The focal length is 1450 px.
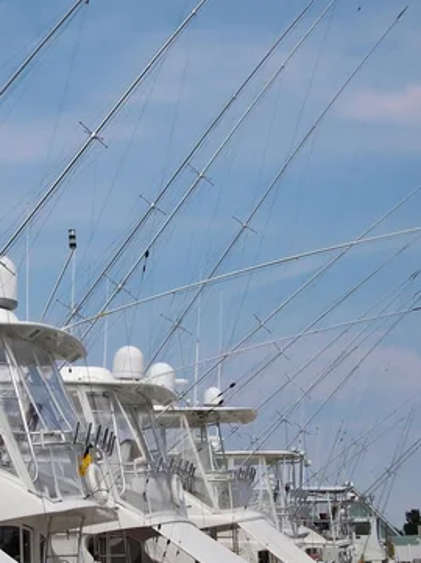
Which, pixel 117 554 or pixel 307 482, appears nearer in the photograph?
pixel 117 554

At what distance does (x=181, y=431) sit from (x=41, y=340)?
14.0 m

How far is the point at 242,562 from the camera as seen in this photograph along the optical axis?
25973 mm

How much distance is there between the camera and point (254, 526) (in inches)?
1252

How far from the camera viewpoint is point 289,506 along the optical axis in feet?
141

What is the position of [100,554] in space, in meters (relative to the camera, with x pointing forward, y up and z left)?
(25.93, -4.91, 1.98)

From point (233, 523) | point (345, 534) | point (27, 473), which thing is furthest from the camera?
point (345, 534)

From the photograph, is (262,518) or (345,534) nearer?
(262,518)

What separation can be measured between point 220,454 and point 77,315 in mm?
14190

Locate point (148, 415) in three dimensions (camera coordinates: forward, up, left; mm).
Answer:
(29635, -2749, 1261)

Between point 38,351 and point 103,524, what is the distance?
3.83 metres

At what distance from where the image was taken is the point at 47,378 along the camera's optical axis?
70.6 feet

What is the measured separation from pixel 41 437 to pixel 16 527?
4.49 feet

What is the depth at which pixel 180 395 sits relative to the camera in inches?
1245

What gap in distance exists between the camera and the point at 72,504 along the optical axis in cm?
1966

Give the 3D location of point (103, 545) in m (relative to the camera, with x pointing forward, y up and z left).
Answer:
(26.11, -4.78, 1.93)

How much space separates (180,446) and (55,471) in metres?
15.0

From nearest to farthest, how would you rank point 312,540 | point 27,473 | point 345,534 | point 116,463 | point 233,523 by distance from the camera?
1. point 27,473
2. point 116,463
3. point 233,523
4. point 312,540
5. point 345,534

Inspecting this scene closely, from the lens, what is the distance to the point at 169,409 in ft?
107

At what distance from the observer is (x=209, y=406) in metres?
35.2

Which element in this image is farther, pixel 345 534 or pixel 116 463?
pixel 345 534

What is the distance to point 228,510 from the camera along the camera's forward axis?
32191 mm

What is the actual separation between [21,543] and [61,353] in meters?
3.20
